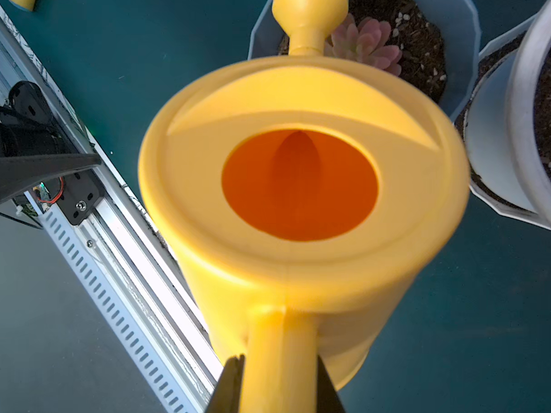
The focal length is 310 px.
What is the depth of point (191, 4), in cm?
35.5
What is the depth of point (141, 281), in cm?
40.6
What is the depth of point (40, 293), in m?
0.46
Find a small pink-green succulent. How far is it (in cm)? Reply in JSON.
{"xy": [356, 44], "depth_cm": 20.9}
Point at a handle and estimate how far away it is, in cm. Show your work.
Pixel: (277, 392)
Opposite edges: (240, 399), (316, 401)
Size in pixels = √((316 - 240)² + (401 - 399)²) = 76 px
Actual size ≈ 1.4 cm
Distance from the camera = focal length · actual size / size in pixels = 310 · 1.4 / 76 = 5.7 cm
